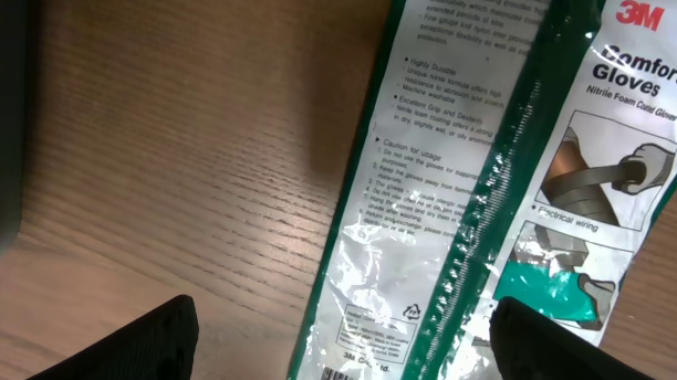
Give me the depth of the glove pack seen at (471,189). Answer in m. Tell me briefly. About 0.149 metres from the camera.
Give the depth of the spot at pixel (569,189) relative to the camera. Answer in m. Tell me briefly. It's about 0.142 metres away.
Camera-wise, the spot at pixel (500,323) or the spot at pixel (246,326), which is closer? Tell me briefly. The spot at pixel (500,323) is nearer the lens.
Tell me how far into the scene the spot at pixel (260,222) sits, measured from the camera. Answer in m. Tell me briefly. It's about 0.175 metres away.
Who's farther from the camera here, the spot at pixel (396,124) or the spot at pixel (56,191)? Tell me briefly. I think the spot at pixel (56,191).
Along the viewing direction, how far away is the spot at pixel (534,238), in m? Tell me briefly. 0.149 metres, roughly.
